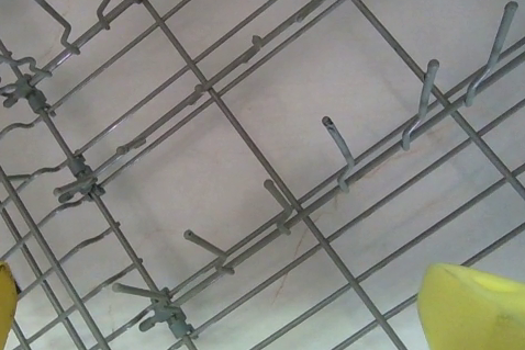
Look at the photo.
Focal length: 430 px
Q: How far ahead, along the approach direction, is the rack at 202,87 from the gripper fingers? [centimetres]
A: 20.4 cm.
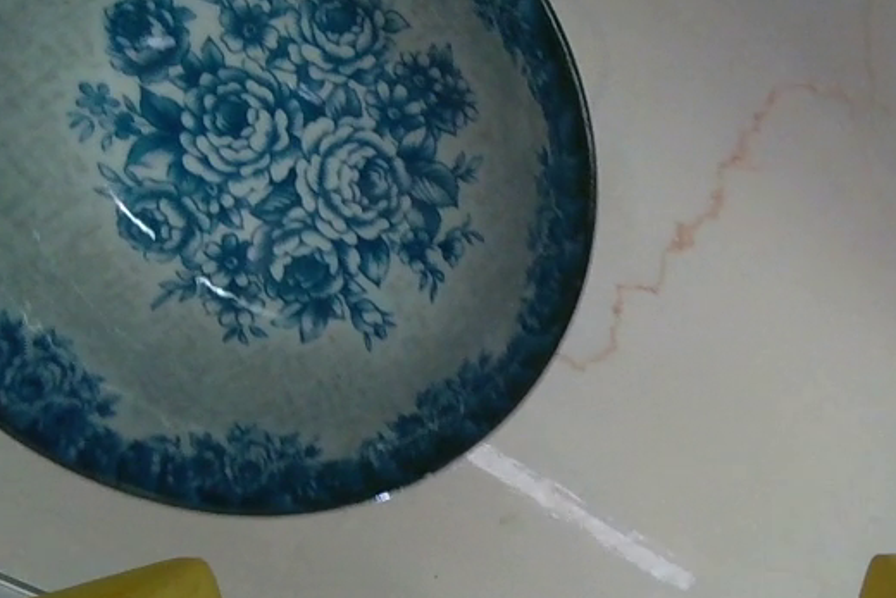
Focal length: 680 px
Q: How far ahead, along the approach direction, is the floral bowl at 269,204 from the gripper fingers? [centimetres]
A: 7.8 cm.
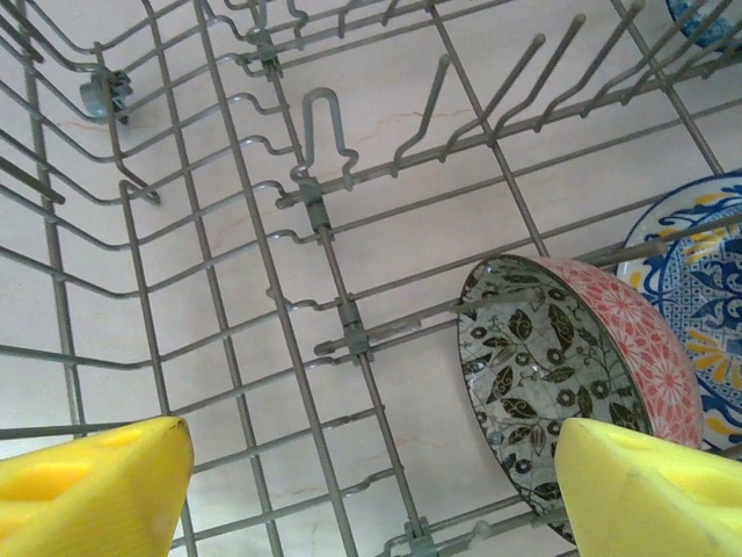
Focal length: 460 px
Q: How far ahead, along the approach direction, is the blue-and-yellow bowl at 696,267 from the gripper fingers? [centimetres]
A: 13.7 cm.
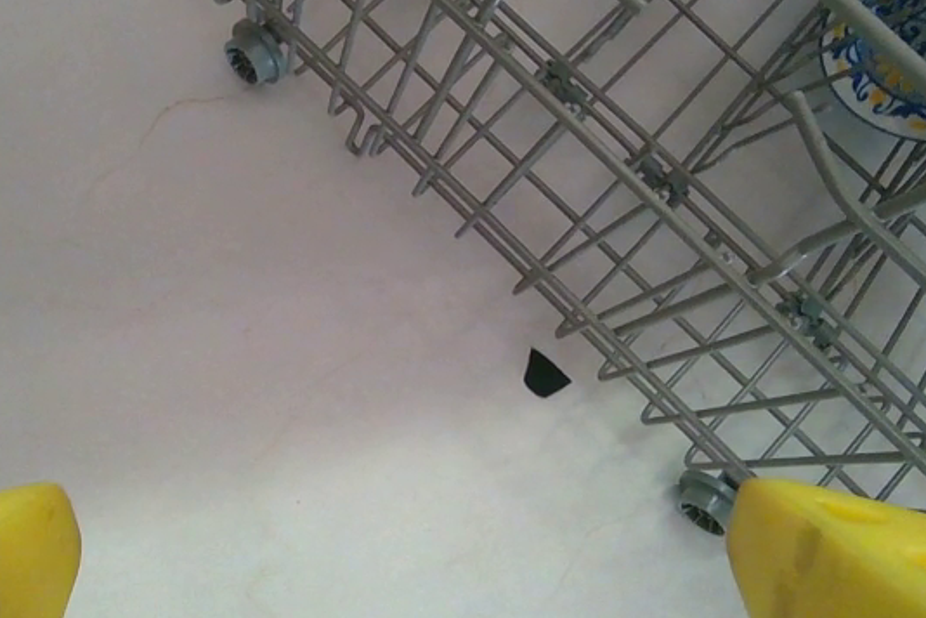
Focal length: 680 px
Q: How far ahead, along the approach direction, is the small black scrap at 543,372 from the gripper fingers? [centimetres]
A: 23.1 cm.
